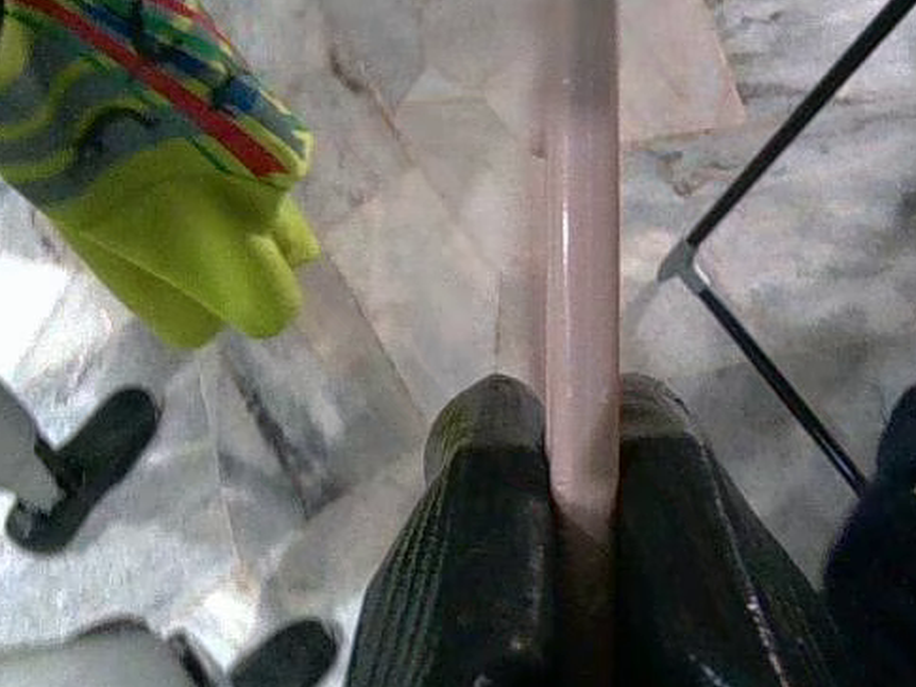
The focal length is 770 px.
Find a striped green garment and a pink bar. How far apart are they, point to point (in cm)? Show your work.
Striped green garment: pixel (142, 119), depth ≈ 32.5 cm
Pink bar: pixel (578, 195), depth ≈ 7.0 cm
Offset across the image ≈ 18.0 cm
Depth offset = 32.5 - 7.0 = 25.5 cm
Distance = √(offset across the image² + depth offset²) = √(18.0² + 25.5²) = 31.2 cm
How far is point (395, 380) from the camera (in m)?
0.777
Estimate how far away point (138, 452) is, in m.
0.745
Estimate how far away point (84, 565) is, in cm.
71.6
